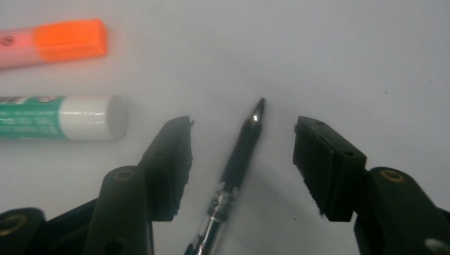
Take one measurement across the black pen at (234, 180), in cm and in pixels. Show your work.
Actual size ~ 1.2 cm
Edge pixels: (222, 175), (241, 183)
Size in pixels = sqrt((241 - 222)**2 + (183 - 175)**2) = 21 px
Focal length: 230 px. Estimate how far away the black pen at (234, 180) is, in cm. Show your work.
Depth = focal length * actual size / size in pixels = 230 * 1.2 / 21 = 13.1 cm
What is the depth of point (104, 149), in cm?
14.1
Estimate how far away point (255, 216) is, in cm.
12.9
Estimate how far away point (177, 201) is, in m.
0.08
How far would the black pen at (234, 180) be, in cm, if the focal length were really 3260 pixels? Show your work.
Depth = focal length * actual size / size in pixels = 3260 * 1.2 / 21 = 186.3 cm
